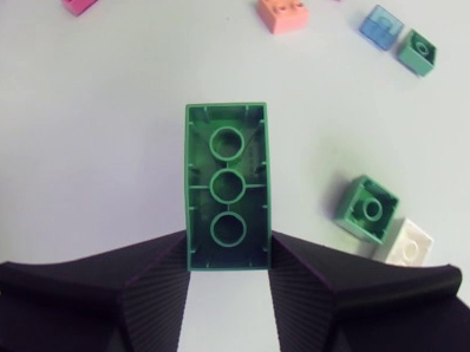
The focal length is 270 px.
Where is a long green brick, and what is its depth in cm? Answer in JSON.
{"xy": [228, 230], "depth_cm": 11.0}
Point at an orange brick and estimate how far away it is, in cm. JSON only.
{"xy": [281, 8], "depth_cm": 18.1}
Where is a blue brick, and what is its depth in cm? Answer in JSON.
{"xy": [380, 27], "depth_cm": 18.0}
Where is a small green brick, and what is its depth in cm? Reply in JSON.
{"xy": [417, 51], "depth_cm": 18.0}
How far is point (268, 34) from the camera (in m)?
0.197
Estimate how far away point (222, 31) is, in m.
0.197
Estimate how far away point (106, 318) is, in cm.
4.2
